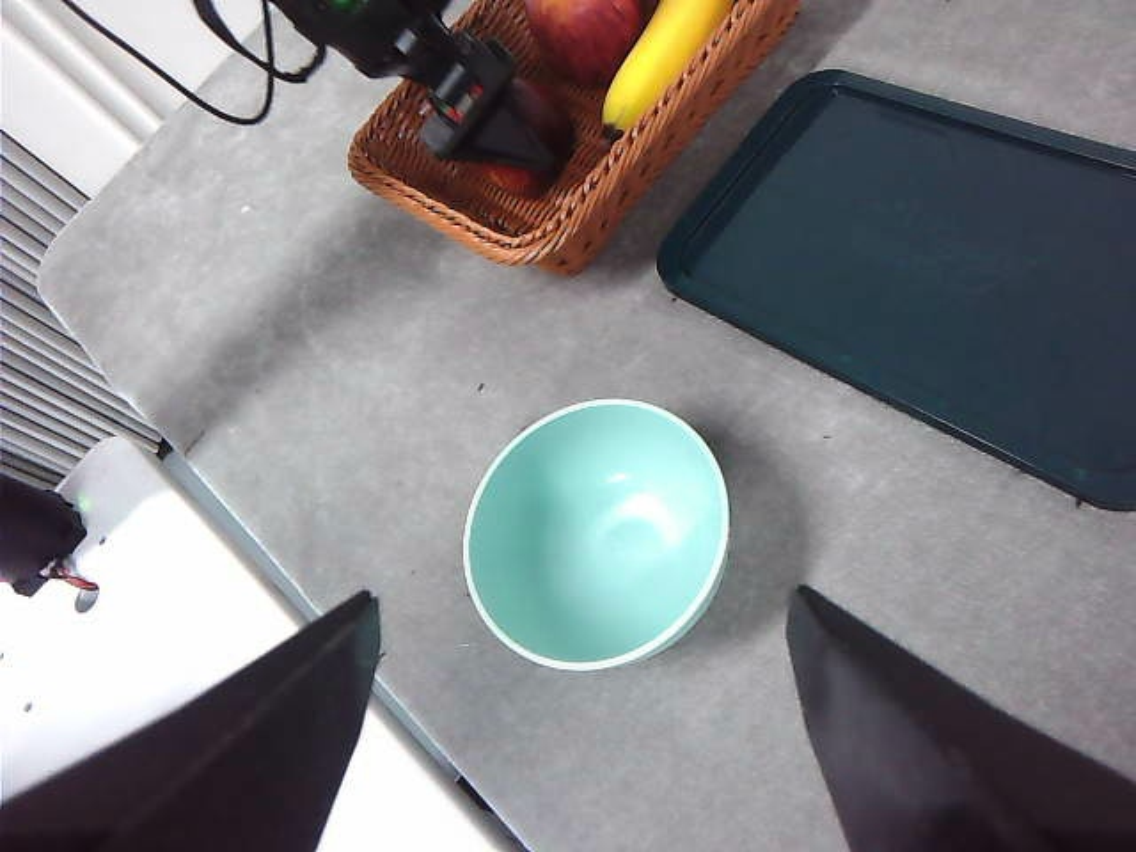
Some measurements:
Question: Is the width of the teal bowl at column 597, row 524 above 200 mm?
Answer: no

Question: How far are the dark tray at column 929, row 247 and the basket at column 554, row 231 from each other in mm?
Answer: 187 mm

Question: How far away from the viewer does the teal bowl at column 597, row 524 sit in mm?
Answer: 393 mm

